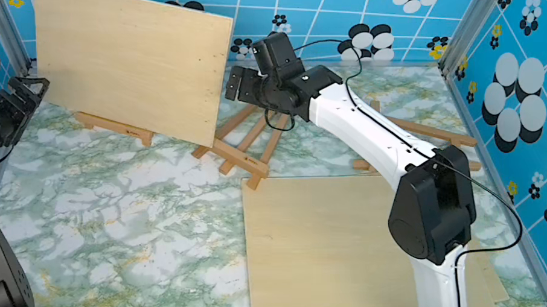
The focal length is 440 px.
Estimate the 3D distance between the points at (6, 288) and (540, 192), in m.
1.023
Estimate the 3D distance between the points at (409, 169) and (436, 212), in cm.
6.0
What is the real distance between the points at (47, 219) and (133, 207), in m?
0.181
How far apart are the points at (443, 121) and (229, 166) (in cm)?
55.2
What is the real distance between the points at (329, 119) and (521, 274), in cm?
57.8
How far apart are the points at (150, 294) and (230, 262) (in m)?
0.166
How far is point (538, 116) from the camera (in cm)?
93.6
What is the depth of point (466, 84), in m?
1.193
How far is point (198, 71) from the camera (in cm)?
92.7
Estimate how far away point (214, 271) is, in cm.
87.9
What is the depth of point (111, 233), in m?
0.928
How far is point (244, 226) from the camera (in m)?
0.918
